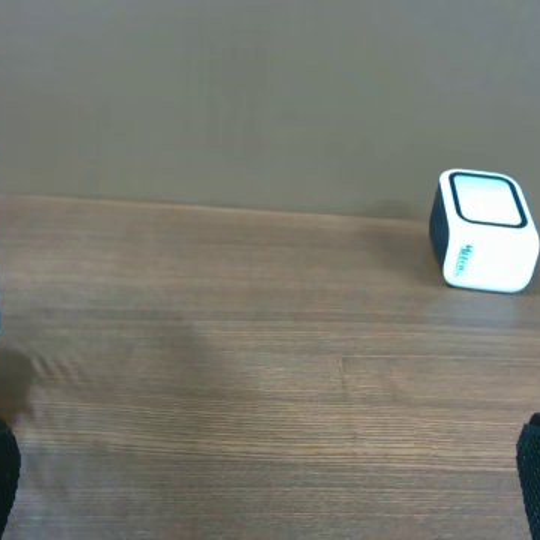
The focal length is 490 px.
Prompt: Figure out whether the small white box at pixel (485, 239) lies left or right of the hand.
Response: right

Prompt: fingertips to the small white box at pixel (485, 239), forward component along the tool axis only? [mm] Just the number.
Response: 371

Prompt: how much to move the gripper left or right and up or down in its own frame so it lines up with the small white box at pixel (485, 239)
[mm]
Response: right by 208; down by 109

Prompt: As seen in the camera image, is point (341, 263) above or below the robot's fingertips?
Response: above

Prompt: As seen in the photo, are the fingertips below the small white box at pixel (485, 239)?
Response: yes

